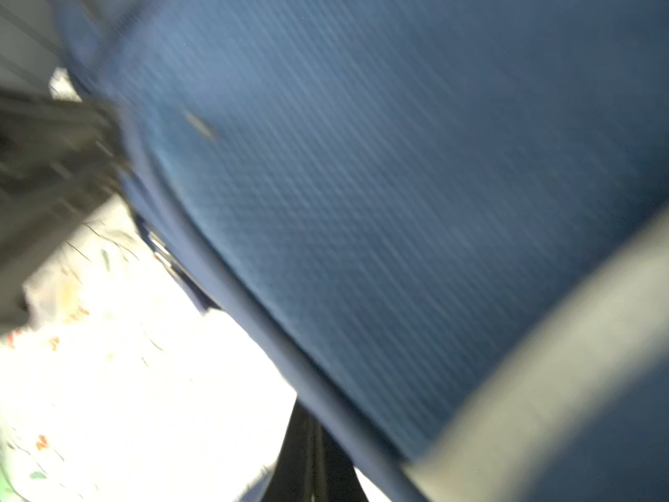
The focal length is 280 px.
Is it the spot at <169, 359> or the spot at <107, 308> that's farther from the camera?
The spot at <107, 308>

Is it the spot at <1, 353> or the spot at <297, 469> that's farther from the camera?
The spot at <1, 353>

Is it the spot at <19, 188> or the spot at <195, 339> that's farther from the camera?
The spot at <195, 339>

Tell me how far into the scene the spot at <129, 403> sits, measured from the camera. No need to be exact.
Roughly 8 in

